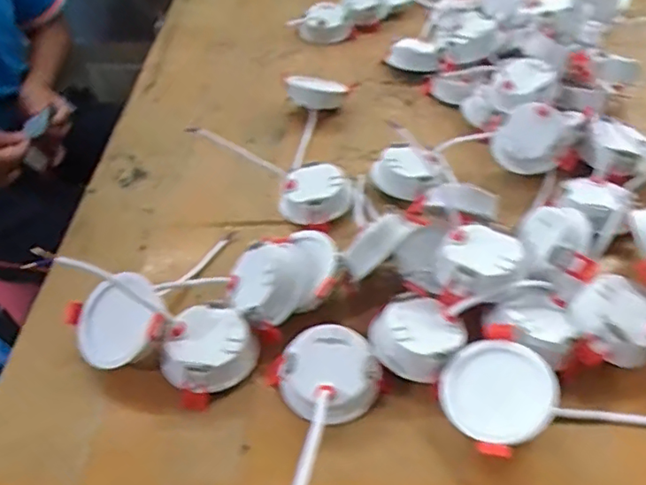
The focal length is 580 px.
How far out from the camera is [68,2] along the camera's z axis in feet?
3.002

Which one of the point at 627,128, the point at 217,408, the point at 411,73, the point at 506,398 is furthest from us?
the point at 411,73

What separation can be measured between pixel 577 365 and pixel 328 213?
24.8 cm

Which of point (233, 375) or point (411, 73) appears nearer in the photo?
point (233, 375)

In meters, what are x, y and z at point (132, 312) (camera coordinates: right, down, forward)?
(-0.150, 0.055, 0.452)

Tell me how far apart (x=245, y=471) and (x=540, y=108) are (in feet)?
1.387

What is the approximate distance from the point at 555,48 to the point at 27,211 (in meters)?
0.718

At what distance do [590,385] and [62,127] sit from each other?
735 millimetres

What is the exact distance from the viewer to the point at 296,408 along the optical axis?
408 mm

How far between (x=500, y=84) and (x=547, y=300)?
0.911 feet

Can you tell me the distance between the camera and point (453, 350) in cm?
42.0

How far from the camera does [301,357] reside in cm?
41.7

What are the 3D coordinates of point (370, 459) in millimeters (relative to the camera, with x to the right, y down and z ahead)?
(32, 147, 389)

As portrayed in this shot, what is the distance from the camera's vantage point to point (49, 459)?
398 mm

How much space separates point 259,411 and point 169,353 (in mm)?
81

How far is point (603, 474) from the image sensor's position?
0.383 m

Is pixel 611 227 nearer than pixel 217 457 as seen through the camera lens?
No

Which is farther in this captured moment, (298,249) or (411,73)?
(411,73)

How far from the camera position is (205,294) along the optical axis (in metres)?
0.511

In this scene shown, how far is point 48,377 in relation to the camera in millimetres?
433

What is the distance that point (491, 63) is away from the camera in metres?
0.618

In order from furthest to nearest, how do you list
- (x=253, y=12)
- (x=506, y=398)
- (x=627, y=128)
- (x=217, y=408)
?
1. (x=253, y=12)
2. (x=627, y=128)
3. (x=217, y=408)
4. (x=506, y=398)

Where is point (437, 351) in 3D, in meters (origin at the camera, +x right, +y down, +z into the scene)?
(0.082, 0.079, 0.415)
